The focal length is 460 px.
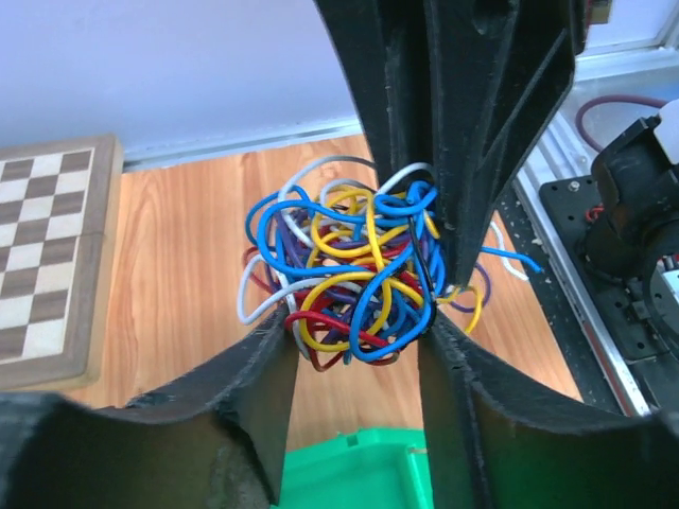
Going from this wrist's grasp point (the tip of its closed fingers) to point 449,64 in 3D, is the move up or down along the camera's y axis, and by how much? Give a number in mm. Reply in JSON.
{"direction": "up", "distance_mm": 64}

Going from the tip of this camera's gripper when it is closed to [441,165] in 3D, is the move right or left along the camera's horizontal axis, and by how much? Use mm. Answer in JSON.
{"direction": "right", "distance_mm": 21}

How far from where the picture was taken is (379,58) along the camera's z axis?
4.52 inches

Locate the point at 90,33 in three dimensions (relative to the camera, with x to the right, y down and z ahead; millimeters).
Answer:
(-254, -227, 480)

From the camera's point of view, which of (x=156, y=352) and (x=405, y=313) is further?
(x=156, y=352)

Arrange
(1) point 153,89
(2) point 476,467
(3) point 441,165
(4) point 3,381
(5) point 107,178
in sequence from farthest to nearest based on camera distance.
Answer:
(1) point 153,89, (5) point 107,178, (4) point 3,381, (3) point 441,165, (2) point 476,467

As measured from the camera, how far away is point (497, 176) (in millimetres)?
141

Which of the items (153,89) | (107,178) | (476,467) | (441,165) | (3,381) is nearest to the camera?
(476,467)

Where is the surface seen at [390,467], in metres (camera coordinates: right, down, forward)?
(0.040, 0.165, 0.350)

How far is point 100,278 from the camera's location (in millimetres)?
441

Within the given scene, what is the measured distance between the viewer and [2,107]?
0.529m

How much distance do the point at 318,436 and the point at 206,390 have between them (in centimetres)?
32.0

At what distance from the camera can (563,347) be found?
0.407 meters

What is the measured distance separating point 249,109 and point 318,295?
51.3 centimetres

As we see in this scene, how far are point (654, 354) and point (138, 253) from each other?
495 millimetres

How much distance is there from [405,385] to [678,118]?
0.287 metres

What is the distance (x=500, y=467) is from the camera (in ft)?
0.213

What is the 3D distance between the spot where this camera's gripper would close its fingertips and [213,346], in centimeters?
30.2

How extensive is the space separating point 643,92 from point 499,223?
0.970 feet

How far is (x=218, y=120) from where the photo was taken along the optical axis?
59.2cm

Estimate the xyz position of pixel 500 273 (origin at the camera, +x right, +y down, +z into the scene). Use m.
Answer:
(0.158, 0.018, 0.442)

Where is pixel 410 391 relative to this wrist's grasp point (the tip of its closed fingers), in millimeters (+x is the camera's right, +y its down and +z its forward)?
(54, 98, 238)

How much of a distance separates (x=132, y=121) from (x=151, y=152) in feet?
0.138

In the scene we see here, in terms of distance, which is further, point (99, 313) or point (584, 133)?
point (584, 133)

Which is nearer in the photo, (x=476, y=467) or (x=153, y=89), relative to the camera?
(x=476, y=467)

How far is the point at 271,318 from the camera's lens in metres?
0.125

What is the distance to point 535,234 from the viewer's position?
47.9 cm
